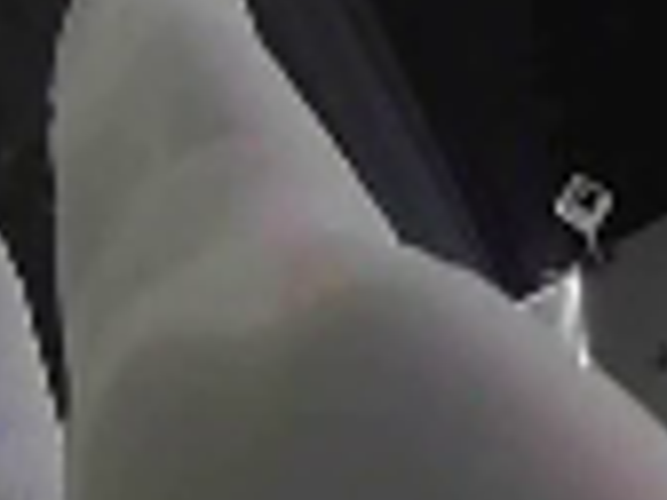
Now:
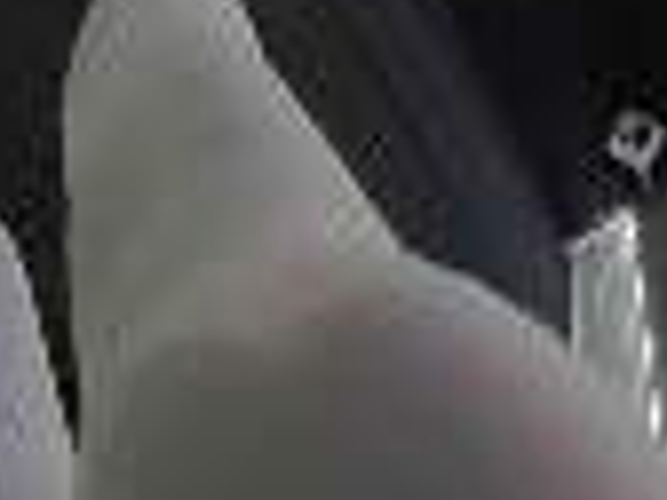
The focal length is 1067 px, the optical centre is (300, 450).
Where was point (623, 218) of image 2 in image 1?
[569, 280]
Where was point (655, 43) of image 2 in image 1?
[605, 110]
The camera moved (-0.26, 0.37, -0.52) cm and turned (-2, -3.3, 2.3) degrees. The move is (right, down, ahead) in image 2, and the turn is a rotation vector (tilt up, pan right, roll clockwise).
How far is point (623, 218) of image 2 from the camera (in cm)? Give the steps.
Same point in image 1: (569, 280)
Lens distortion: too large to triangulate
Depth ≈ 308.3 cm
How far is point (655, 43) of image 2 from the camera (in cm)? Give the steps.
Same point in image 1: (605, 110)
Lens distortion: too large to triangulate
Depth ≈ 281.4 cm
